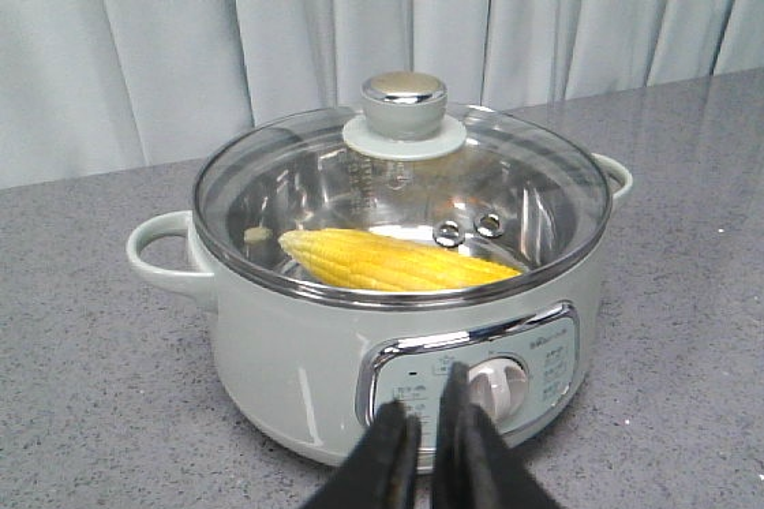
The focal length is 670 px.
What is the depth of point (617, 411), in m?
0.433
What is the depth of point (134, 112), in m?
0.668
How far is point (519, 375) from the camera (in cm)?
32.7
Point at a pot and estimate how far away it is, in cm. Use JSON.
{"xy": [411, 164], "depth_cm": 35.8}
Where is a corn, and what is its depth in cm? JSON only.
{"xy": [344, 258], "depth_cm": 41.8}
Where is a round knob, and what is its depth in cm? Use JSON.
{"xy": [498, 381], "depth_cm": 31.9}
